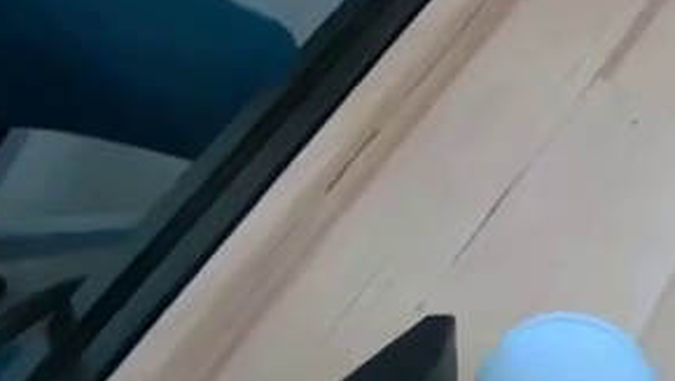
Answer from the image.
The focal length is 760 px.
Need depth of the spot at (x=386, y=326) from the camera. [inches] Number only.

6.9

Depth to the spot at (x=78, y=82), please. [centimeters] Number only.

64.8

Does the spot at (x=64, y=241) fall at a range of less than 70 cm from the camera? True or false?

false

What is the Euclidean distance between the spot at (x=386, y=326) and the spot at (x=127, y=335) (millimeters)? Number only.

60

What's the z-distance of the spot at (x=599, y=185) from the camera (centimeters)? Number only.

18.3

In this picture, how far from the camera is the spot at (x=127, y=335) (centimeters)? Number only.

18.7

